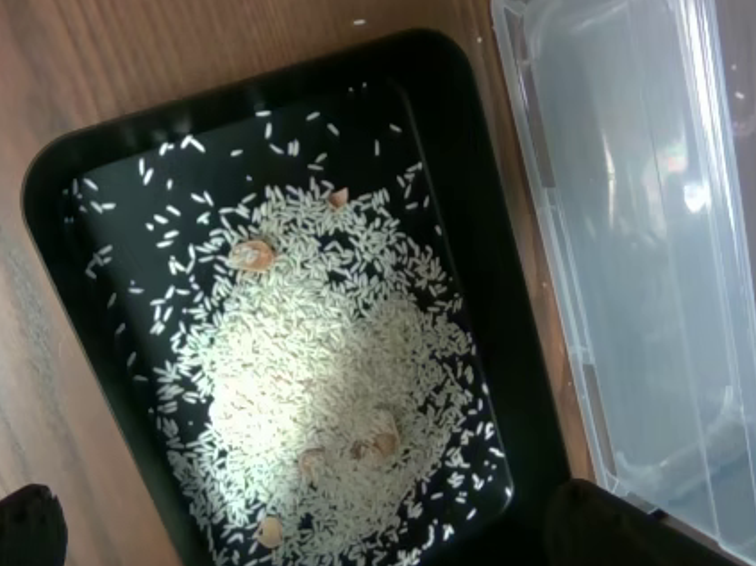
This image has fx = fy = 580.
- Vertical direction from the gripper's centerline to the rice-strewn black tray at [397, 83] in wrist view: Up
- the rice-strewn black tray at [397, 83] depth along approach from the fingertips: 8.8 inches
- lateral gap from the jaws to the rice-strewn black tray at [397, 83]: Right 1.8 inches
